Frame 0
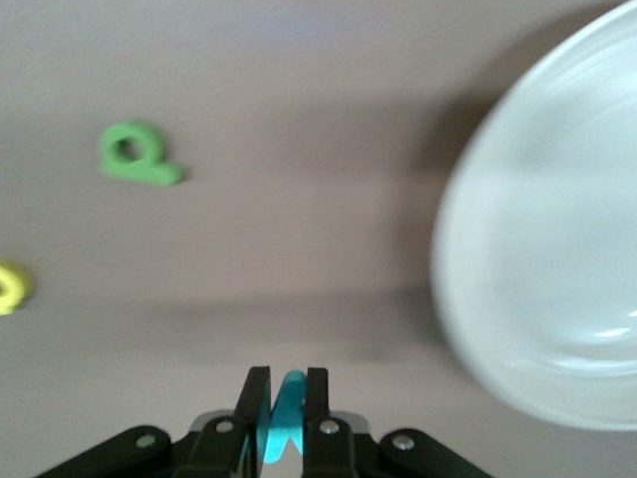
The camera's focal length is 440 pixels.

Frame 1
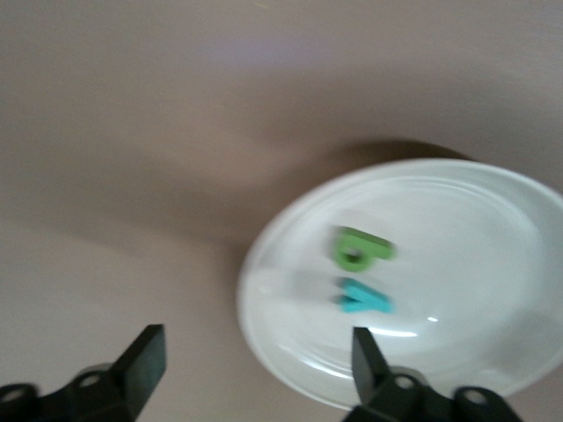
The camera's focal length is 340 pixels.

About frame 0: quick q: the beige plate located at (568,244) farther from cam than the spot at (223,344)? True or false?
false
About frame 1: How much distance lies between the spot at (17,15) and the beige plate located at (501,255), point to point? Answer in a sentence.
It's about 0.28 m.
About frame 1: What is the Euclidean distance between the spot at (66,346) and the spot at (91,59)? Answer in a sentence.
I'd say 0.23 m.
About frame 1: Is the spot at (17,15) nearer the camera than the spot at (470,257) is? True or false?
true
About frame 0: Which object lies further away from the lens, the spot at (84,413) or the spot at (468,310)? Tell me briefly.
the spot at (84,413)
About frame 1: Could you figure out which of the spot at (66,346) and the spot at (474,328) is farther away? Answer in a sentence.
The more distant is the spot at (66,346).
